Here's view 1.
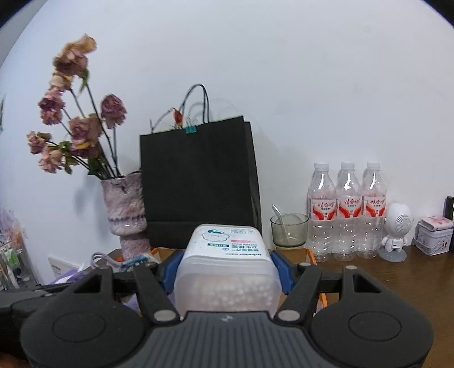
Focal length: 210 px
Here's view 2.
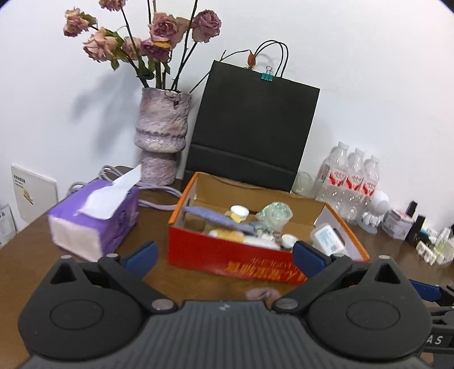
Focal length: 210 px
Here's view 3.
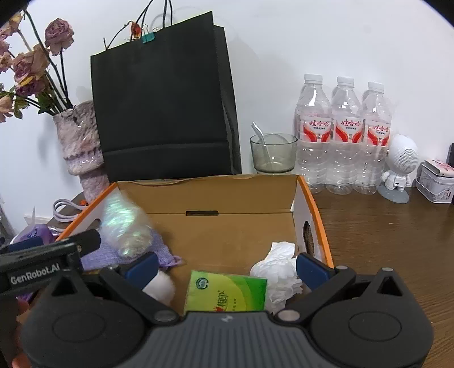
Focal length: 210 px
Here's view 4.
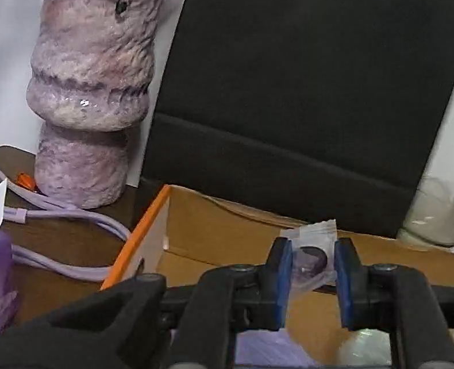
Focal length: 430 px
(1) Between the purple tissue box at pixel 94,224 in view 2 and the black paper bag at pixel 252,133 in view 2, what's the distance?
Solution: Just about 363 mm.
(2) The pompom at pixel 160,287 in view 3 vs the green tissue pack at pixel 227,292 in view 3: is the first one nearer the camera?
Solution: nope
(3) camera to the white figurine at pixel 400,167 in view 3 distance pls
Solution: About 308 mm from the camera.
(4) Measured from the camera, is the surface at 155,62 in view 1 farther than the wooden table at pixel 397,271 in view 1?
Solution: yep
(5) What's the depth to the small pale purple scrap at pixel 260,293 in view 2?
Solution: About 274 mm from the camera.
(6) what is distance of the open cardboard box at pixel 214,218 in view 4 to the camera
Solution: Depth: 392 mm.
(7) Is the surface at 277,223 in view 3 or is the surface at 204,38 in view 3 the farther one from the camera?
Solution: The surface at 277,223 in view 3 is further.
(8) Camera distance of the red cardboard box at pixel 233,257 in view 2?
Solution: It's 278 mm away.
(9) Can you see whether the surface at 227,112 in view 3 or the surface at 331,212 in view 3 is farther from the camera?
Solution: The surface at 331,212 in view 3 is more distant.
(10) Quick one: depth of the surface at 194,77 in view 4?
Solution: It's roughly 369 mm from the lens.
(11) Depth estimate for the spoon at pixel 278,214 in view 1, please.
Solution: Estimated at 498 mm.
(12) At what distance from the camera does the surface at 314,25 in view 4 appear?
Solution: Depth: 343 mm.
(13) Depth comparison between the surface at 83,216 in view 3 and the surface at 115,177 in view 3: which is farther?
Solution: The surface at 115,177 in view 3 is farther.
